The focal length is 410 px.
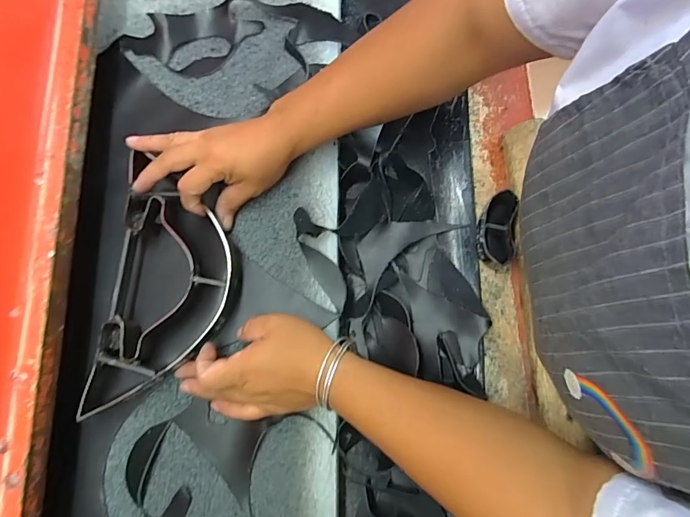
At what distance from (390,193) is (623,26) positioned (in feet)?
0.869

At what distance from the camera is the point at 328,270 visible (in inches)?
16.81

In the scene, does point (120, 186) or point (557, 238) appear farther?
point (120, 186)

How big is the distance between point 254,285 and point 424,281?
0.586ft

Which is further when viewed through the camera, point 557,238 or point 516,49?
point 516,49

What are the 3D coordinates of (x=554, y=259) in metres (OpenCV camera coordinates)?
(0.128, 0.001, 0.254)

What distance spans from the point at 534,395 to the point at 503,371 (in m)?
0.034

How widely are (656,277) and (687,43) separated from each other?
0.345 feet

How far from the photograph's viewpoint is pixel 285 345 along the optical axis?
0.353 m

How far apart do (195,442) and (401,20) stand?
1.399 feet

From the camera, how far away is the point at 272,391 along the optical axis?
0.356m

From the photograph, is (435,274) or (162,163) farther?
(435,274)

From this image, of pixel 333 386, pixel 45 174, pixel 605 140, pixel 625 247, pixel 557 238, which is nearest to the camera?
pixel 625 247

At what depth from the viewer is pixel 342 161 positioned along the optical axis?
45.9cm

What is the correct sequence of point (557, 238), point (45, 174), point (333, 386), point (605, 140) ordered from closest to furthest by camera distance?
point (605, 140)
point (557, 238)
point (333, 386)
point (45, 174)

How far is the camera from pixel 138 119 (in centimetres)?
46.1

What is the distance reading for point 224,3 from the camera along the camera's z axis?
483 millimetres

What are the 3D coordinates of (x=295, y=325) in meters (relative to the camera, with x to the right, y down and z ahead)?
(-0.044, 0.060, 0.366)

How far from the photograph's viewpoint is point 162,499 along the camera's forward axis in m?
0.385

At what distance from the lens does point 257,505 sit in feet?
1.246

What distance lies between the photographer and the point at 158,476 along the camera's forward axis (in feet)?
1.278

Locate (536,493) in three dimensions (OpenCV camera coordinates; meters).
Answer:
(0.126, 0.154, 0.272)

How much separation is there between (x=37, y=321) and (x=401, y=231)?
13.71 inches
